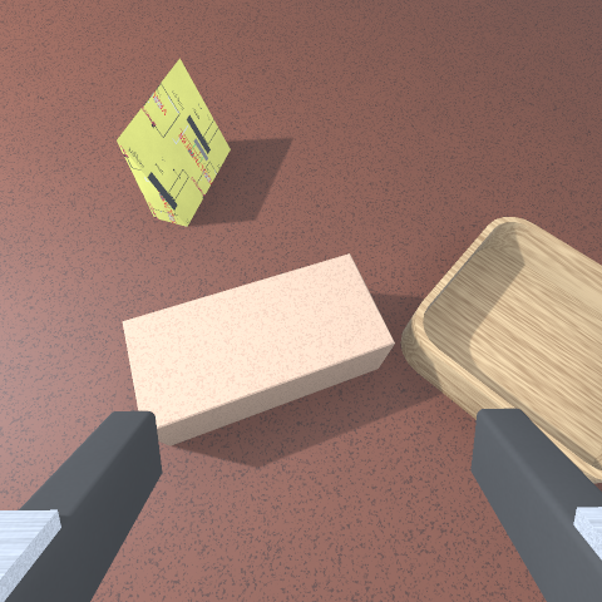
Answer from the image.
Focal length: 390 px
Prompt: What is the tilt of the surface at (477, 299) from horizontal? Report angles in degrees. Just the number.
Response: 0

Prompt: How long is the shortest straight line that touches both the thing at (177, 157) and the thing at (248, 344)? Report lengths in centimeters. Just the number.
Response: 10

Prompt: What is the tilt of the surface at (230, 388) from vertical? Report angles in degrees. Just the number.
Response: 90

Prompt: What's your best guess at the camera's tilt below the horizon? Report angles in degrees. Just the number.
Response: 63

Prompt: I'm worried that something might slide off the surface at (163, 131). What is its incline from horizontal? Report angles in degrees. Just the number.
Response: 69

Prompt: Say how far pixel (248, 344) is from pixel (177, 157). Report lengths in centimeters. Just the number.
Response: 18

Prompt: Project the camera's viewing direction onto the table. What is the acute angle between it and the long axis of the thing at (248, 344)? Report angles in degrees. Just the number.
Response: 68

